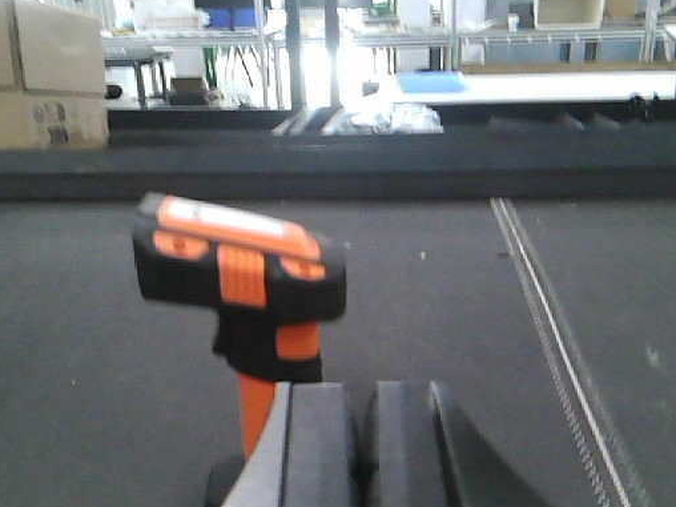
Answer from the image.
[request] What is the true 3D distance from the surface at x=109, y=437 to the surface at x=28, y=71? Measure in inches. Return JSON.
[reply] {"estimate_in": 28.6}
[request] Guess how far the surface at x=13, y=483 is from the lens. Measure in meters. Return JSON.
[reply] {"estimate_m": 0.415}
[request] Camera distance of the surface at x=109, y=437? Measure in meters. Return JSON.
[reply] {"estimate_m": 0.454}
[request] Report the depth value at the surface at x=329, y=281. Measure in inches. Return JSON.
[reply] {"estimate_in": 12.2}
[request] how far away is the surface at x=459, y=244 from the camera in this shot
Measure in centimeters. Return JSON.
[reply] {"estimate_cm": 75.7}
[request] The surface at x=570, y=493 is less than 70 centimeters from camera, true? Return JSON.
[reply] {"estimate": true}
